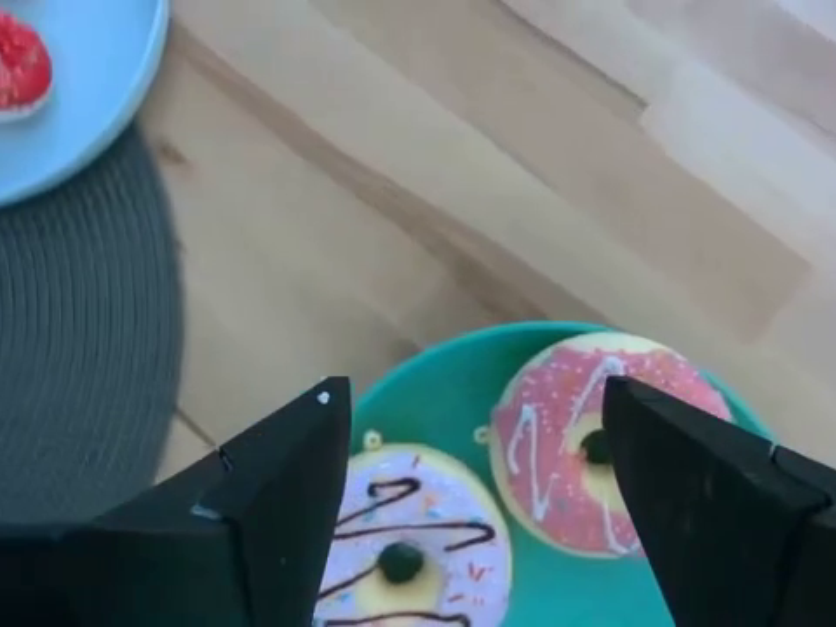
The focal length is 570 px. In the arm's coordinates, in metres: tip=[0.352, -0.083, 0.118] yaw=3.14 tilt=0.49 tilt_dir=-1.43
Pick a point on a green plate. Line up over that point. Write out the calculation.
Green plate: pixel (457, 434)
Going straight down, the gripper lands at: (486, 394)
Error right in the picture ≈ -0.012 m
Error up in the picture ≈ -0.016 m
Picture right, in the arm's axes = (cos(yaw), sin(yaw)) = (cos(3.14), sin(3.14)) = (-1.000, 0.002)
Picture up, in the arm's axes = (-sin(yaw), cos(yaw)) = (-0.002, -1.000)
Move = error right * picture right + error up * picture up = -0.012 * (-1.000, 0.002) + (-0.016) * (-0.002, -1.000) = (0.012, 0.016) m
Target = tip + move = (0.352, -0.083) + (0.012, 0.016) = (0.364, -0.067) m
Distance to move = sqrt(0.012^2 + 0.016^2) = 0.02000 m
Lined up to begin with (within 0.02 m)? 0.02000 >= 0.02, so no
